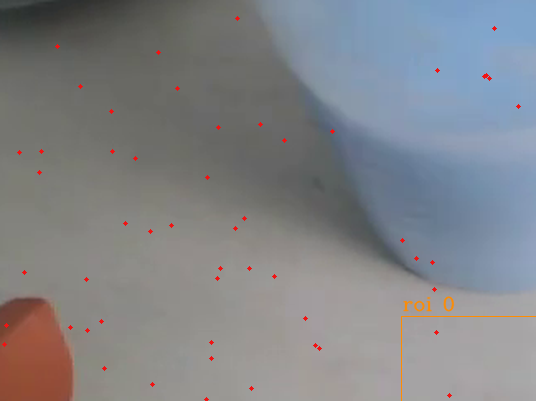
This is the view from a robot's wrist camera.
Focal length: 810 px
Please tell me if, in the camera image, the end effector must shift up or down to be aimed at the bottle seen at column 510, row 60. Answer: Up.
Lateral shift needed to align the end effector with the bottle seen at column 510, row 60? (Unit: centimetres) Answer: Right: 1.5 centimeters.
